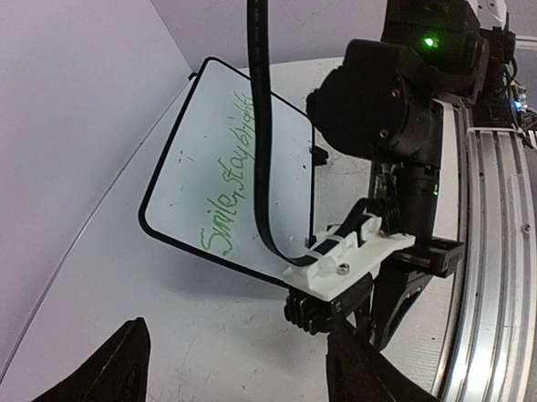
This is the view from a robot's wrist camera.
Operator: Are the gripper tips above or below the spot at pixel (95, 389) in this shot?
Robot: The gripper tips appear above the spot at pixel (95, 389) in the shot.
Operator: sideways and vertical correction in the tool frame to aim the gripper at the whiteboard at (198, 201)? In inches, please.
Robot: You'd move 1.7 inches left and 2.8 inches down.
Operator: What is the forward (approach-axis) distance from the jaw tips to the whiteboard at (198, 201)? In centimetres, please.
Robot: 21.2 centimetres or so.
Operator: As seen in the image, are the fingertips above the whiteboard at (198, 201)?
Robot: No.
